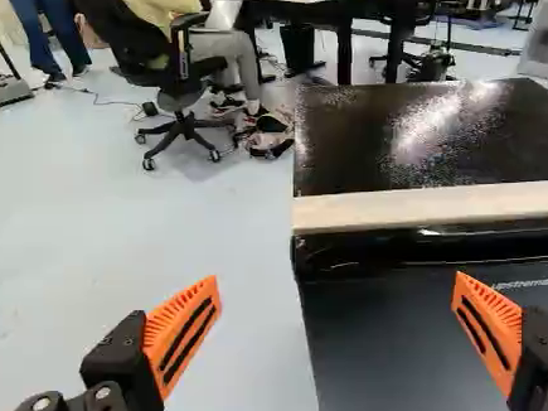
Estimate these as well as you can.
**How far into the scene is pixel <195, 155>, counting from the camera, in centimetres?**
217.8 centimetres

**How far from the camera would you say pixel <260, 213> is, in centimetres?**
158.0 centimetres

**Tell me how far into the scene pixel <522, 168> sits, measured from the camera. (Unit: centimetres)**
30.1 centimetres

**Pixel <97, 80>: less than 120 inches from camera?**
No

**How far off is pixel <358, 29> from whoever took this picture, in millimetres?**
4397 millimetres

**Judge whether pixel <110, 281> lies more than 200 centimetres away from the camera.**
No

